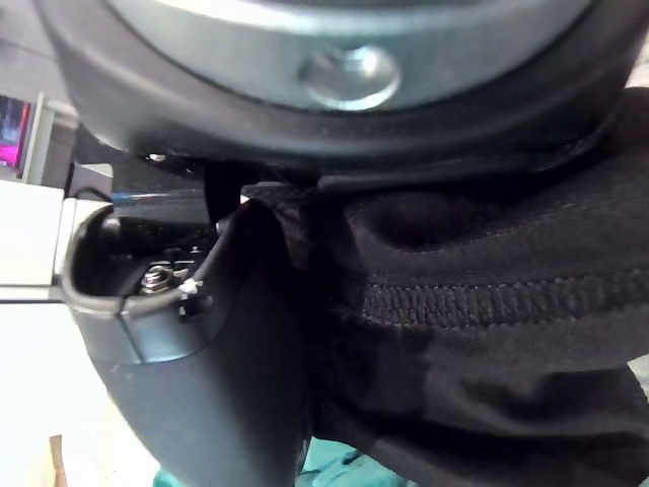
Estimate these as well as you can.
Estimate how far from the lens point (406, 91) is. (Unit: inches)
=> Maybe 1.9 inches.
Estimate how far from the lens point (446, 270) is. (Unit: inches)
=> Maybe 2.9 inches.
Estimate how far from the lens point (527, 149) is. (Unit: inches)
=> Maybe 2.4 inches.
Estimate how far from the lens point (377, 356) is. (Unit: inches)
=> Maybe 3.3 inches.
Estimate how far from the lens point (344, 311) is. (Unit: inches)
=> Maybe 3.4 inches.
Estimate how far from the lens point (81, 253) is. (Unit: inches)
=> Maybe 2.4 inches.
